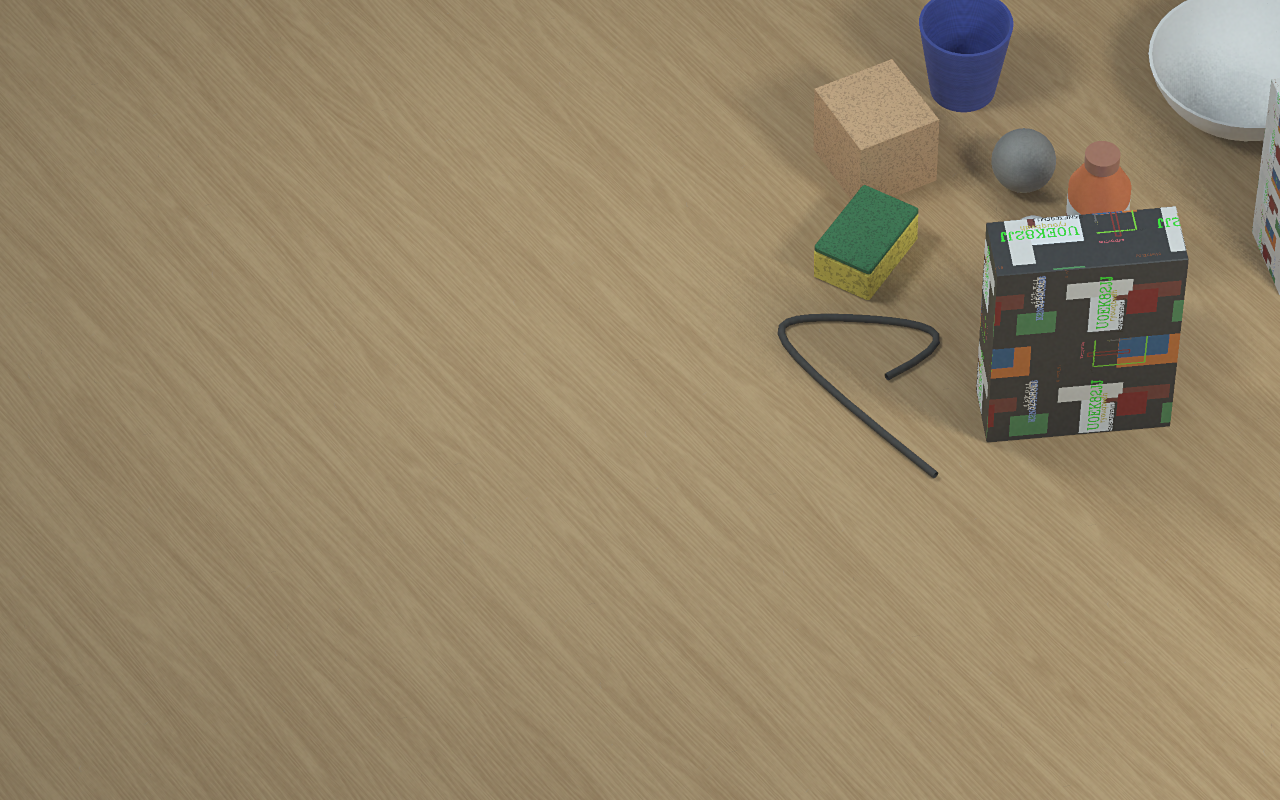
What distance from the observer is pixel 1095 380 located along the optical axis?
147.67 inches

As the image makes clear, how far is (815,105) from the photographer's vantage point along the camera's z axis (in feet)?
13.044

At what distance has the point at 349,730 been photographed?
361.7cm

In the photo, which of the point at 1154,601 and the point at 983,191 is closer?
the point at 1154,601

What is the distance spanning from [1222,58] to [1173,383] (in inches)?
17.17

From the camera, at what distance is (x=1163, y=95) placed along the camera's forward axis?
3.993 m

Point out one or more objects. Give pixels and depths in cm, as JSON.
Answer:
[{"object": "box", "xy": [1080, 323], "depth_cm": 369.4}]

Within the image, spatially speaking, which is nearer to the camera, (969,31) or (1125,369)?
(1125,369)

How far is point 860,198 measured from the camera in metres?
3.928

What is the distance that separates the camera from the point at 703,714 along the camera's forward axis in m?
3.621

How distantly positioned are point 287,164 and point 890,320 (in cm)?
56.5

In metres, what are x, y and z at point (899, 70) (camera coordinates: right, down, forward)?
(0.228, -0.290, 3.974)

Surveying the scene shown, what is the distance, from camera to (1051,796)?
3563 millimetres

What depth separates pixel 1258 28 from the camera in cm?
407.3

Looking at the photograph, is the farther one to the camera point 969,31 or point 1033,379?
point 969,31

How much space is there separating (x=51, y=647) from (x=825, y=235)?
0.759 metres

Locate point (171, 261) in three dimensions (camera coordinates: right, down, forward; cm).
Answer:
(-40.9, -12.1, 394.8)

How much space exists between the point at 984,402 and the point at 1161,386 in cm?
14.8
